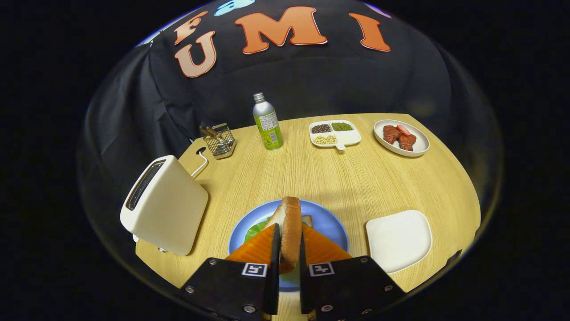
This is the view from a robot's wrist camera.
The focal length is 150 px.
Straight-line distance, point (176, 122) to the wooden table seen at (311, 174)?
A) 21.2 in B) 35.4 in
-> B
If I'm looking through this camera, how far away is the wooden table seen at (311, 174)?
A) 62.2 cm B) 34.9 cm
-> B
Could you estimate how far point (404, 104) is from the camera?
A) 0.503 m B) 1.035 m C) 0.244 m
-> A
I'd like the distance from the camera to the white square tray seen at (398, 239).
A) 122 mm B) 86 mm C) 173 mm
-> C
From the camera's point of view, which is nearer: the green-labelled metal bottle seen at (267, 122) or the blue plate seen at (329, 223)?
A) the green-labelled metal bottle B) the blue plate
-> B
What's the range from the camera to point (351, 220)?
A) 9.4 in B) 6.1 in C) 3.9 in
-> A
